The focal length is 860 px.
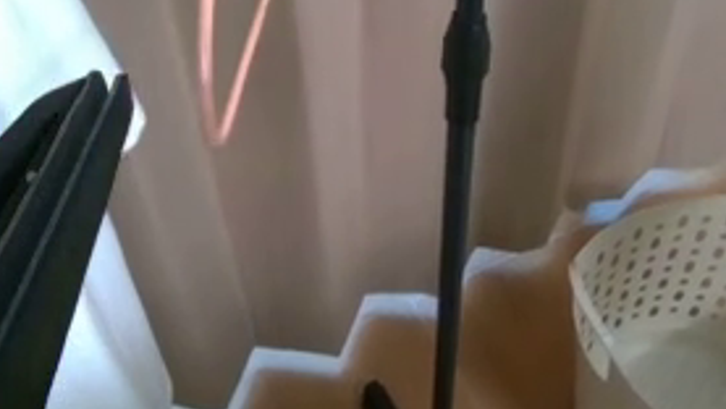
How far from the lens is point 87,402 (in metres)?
0.756

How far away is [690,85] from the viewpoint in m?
1.312

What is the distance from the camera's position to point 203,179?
3.322 feet

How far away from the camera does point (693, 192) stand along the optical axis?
1.527 metres

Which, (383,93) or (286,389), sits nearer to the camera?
(383,93)

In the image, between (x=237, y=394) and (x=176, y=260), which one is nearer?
(x=176, y=260)

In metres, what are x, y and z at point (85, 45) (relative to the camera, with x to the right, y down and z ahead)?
(-0.203, -0.119, 0.634)

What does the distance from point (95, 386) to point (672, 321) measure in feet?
2.981

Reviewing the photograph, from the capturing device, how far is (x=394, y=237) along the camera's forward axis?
1.262 metres

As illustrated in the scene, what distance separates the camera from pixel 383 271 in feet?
4.344

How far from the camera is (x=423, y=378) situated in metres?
1.332

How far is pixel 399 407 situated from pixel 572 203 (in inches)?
17.11

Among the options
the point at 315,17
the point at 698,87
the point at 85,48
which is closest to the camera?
the point at 85,48

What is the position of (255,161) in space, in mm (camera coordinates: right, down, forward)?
(-121, -54, 1025)

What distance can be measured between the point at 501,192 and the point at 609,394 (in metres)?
0.387

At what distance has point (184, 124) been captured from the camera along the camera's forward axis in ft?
3.077

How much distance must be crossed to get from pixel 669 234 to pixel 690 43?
0.941ft

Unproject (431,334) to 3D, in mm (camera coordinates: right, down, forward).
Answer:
(118, 204, 1389)

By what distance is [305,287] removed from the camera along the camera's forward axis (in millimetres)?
1218

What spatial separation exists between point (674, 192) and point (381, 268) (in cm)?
57.9

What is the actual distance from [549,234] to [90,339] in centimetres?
88.6

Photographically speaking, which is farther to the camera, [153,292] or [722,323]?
[722,323]

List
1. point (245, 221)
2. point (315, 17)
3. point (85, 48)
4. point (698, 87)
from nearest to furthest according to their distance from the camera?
point (85, 48), point (315, 17), point (245, 221), point (698, 87)
